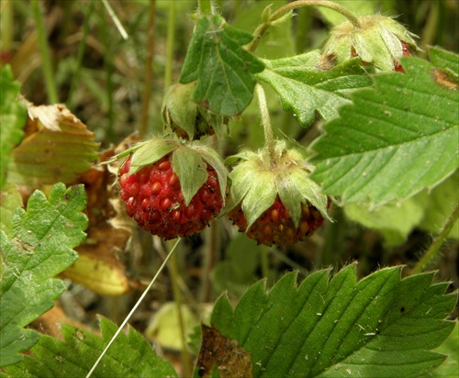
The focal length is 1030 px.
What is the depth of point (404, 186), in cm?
11.3
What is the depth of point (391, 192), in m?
0.113
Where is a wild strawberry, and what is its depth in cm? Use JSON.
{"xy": [173, 187], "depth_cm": 12.5}
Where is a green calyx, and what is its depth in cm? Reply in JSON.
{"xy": [181, 162], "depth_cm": 12.5}
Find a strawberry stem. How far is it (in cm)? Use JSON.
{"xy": [266, 124], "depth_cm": 13.0}
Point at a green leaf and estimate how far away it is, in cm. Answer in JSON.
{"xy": [313, 84], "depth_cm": 12.9}
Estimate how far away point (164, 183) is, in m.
0.126
